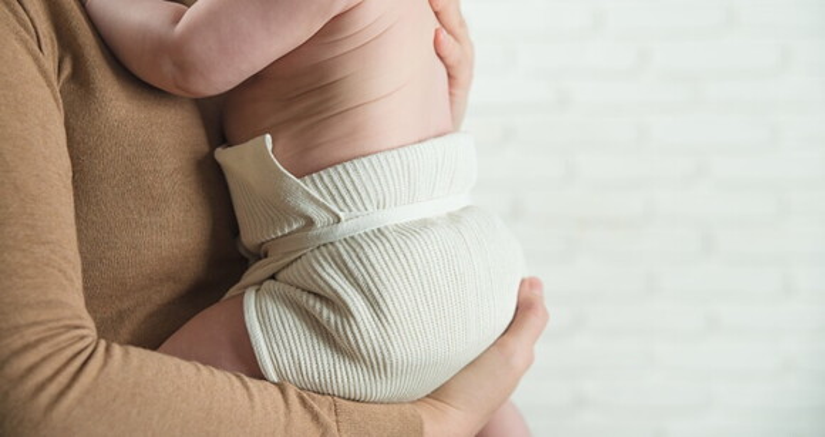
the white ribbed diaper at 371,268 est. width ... 19.5 centimeters
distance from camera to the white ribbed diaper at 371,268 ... 92.9 centimeters
